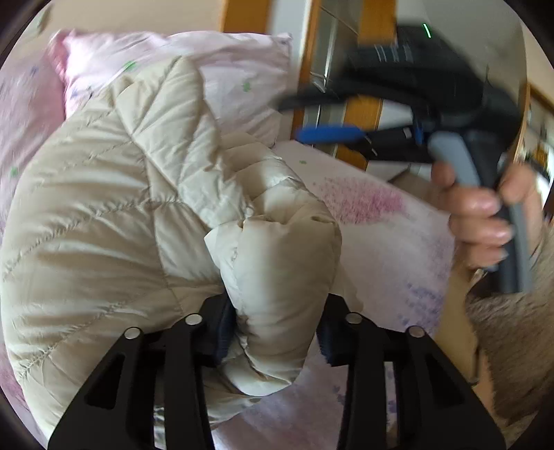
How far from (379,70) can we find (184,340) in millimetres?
162

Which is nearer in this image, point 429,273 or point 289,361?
point 289,361

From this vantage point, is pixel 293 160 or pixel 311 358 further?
pixel 293 160

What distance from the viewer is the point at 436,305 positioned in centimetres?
19.3

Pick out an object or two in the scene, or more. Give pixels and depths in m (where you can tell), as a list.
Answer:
- pale pink pillow (239, 73): 0.354 m
- fuzzy sleeve (512, 346)
- floral pink bedsheet (377, 222): 0.346 m

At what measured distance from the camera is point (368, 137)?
0.167 meters

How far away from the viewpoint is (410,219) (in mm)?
367

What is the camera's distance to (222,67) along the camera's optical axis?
1.062 feet

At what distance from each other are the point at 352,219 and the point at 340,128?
0.196 m

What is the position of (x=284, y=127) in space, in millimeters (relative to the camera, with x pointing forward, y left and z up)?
(750, -34, 375)

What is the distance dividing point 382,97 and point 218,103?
14.19 inches

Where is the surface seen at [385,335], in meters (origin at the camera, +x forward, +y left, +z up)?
(0.065, -0.041, -0.041)

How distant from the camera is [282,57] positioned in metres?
0.415

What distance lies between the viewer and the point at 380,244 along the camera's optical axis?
0.292 m

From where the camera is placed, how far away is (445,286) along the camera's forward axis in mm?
221

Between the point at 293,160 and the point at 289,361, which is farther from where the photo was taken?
the point at 293,160

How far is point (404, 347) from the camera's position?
5.8 cm

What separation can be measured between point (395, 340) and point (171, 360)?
7.9cm
